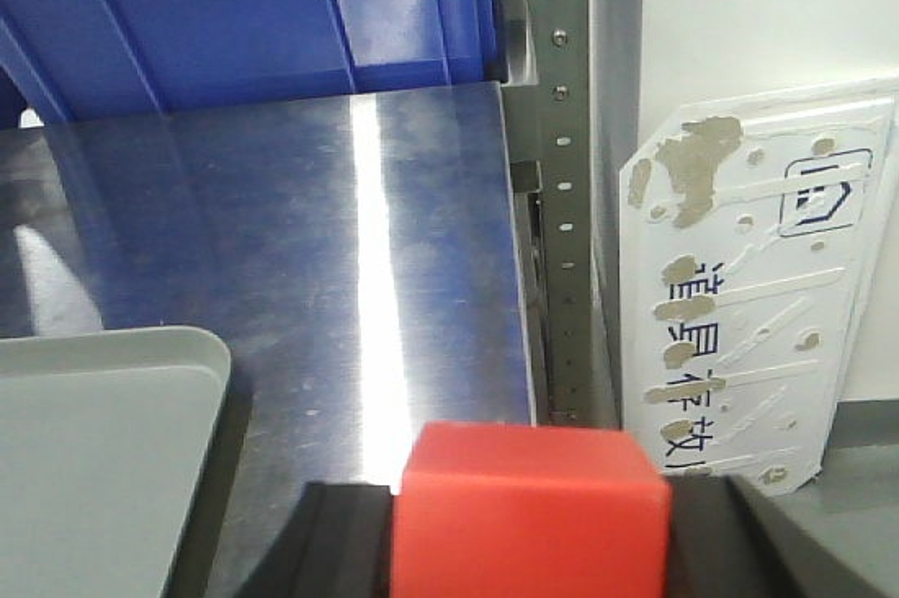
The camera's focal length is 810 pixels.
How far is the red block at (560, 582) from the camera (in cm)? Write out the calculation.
Actual span: about 3.1 cm
Opposite edges: (393, 576), (661, 586)
Span in pixels = sqrt((661 - 393)^2 + (586 - 576)^2) = 268 px
Depth = focal length * actual span / span in pixels = 810 * 3.1 / 268 = 9.4 cm
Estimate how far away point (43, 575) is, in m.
0.295
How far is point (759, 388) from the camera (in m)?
1.035
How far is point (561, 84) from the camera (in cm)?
69.5
